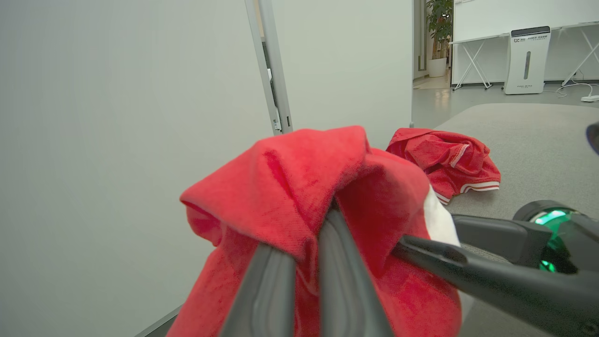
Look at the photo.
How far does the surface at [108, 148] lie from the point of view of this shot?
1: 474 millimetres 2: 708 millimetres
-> 1
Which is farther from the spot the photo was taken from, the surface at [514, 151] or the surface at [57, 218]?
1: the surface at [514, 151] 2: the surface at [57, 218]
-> 1
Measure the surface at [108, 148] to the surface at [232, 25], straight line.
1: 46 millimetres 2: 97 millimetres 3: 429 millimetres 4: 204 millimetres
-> 3
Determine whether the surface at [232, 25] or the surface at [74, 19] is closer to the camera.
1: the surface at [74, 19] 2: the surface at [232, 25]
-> 1
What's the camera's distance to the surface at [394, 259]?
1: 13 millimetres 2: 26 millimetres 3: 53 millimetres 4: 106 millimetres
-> 4
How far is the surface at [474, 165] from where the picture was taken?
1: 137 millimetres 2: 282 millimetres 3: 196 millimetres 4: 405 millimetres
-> 4
